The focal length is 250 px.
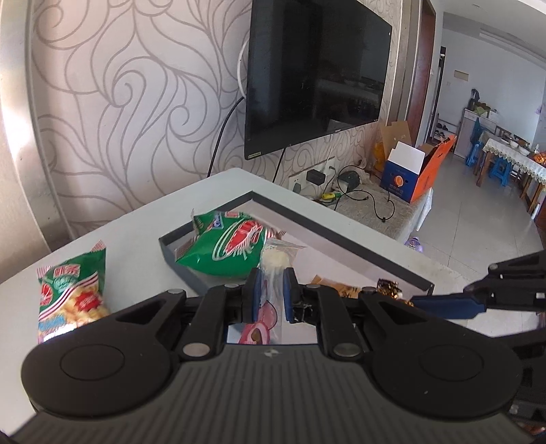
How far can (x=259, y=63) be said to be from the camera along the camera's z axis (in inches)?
20.05

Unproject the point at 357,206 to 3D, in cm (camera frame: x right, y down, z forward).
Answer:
(40.3, -3.4, 116.0)

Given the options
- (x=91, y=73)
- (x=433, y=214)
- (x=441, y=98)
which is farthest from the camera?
(x=441, y=98)

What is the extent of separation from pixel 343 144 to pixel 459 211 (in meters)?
2.048

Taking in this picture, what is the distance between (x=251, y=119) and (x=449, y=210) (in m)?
2.600

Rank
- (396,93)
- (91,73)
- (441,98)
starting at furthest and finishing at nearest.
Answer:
1. (441,98)
2. (396,93)
3. (91,73)

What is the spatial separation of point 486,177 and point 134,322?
504.3cm

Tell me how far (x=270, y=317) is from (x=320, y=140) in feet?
3.222

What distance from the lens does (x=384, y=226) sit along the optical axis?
1049 millimetres

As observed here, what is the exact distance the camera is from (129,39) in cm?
34.3

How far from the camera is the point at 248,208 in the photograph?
1.335 feet

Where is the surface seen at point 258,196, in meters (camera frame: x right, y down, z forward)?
(-0.021, -0.028, 0.398)

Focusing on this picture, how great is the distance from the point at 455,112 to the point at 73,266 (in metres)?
5.500

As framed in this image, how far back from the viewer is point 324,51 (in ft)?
2.143

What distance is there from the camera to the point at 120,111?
410mm

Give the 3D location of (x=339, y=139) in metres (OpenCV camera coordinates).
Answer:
(0.321, -0.355, 1.155)

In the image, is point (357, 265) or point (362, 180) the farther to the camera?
point (362, 180)

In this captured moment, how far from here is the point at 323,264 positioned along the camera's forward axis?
33.4cm

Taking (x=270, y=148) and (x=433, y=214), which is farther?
(x=433, y=214)

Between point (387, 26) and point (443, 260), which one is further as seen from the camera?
point (443, 260)

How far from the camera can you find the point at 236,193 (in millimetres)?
480

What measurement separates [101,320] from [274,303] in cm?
9.1

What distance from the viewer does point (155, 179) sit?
54.4 cm
